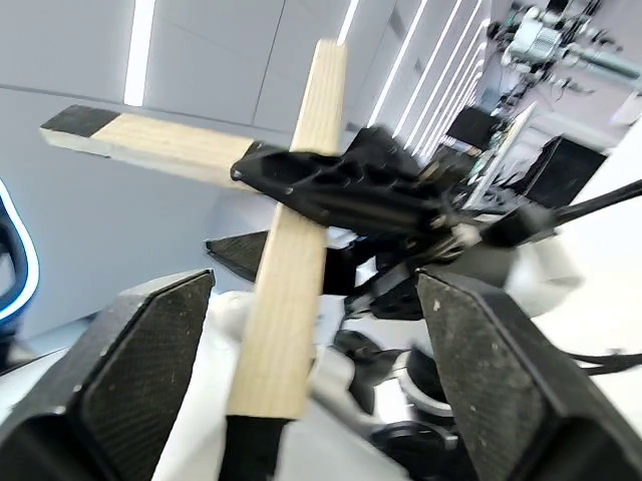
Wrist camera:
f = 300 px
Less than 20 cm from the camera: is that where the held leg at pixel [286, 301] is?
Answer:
Yes
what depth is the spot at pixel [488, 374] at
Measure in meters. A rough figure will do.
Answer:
0.06 m
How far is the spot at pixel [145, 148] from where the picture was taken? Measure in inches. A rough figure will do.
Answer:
5 in
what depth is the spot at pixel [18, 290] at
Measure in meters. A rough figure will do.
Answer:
0.18 m
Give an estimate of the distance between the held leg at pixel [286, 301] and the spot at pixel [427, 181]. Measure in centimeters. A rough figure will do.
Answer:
7 cm
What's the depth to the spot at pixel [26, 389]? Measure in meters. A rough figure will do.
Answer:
0.13 m
